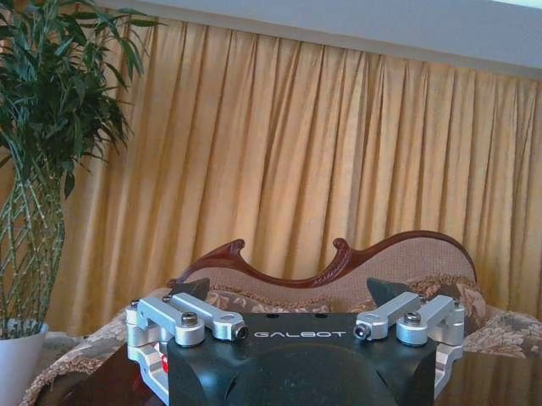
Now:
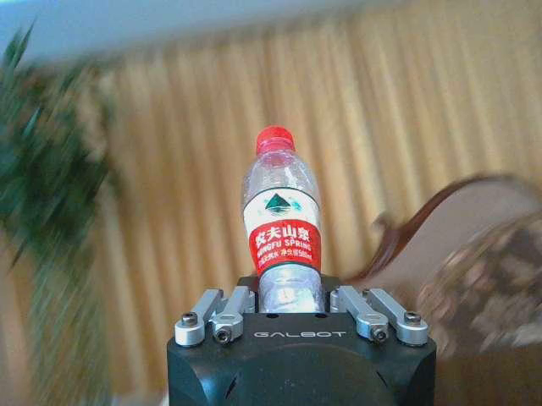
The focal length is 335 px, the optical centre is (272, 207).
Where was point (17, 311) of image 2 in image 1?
out of view
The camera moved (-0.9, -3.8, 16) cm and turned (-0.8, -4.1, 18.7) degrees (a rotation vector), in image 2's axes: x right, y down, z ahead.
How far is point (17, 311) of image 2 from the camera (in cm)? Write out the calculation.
In image 1: out of view, so can't triangulate
Depth by eye ≈ 150.3 cm
